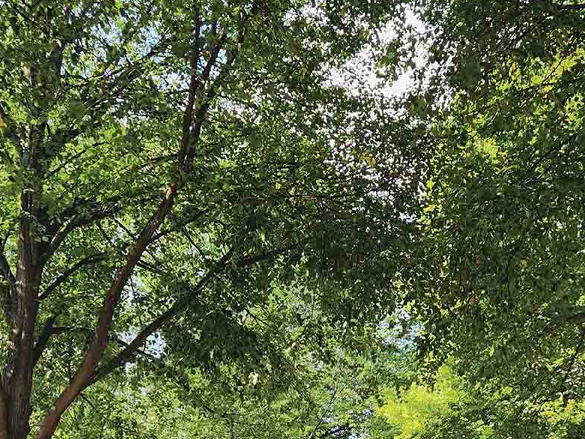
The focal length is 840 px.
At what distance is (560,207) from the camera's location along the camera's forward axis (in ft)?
24.8

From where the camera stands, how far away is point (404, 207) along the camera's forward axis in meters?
9.60

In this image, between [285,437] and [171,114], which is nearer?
[171,114]

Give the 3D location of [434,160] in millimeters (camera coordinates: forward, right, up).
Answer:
(9551, 1629, 677)

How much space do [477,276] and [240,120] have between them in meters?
3.27

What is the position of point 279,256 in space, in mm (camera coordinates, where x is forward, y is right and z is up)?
(10390, -148, -458)

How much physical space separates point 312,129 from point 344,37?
1047 millimetres

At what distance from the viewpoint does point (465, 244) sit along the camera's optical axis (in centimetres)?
814

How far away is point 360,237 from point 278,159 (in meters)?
1.44

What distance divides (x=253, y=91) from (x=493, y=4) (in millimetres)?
3047

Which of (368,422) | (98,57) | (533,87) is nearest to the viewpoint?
(533,87)

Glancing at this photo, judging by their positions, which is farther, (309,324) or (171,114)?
(309,324)

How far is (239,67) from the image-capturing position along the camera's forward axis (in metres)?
8.30

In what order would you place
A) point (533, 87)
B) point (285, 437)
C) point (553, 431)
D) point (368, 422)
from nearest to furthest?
point (533, 87) < point (553, 431) < point (285, 437) < point (368, 422)

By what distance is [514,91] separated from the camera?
8.14 meters

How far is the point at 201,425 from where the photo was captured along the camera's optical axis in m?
19.6

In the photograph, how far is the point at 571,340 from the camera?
9.96 m

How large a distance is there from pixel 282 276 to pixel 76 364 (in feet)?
12.8

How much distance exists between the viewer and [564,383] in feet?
42.1

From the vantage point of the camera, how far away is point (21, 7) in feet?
24.4

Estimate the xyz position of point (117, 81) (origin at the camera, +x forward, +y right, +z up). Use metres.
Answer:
(8.34, -1.68, 1.33)

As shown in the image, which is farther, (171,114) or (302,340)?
(302,340)

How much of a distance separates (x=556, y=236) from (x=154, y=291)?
5316 millimetres
